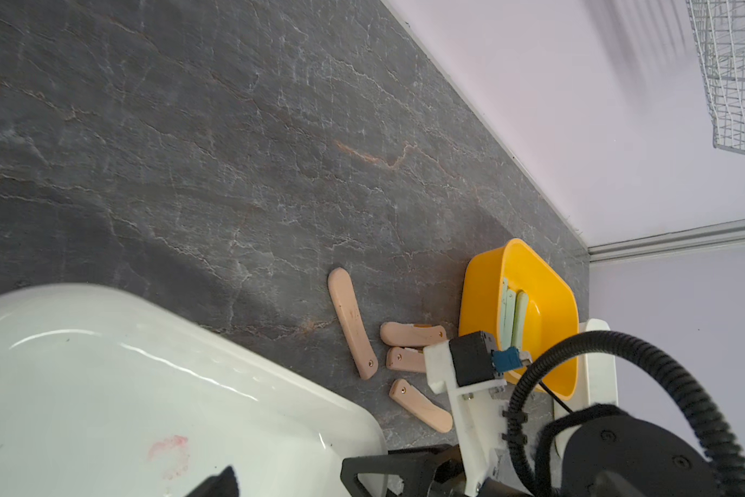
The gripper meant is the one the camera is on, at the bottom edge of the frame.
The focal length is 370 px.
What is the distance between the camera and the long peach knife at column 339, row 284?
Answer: 327mm.
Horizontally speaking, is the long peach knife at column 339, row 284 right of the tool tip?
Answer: No.
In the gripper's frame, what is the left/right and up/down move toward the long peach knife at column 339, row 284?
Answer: Left: 57mm, down: 56mm.
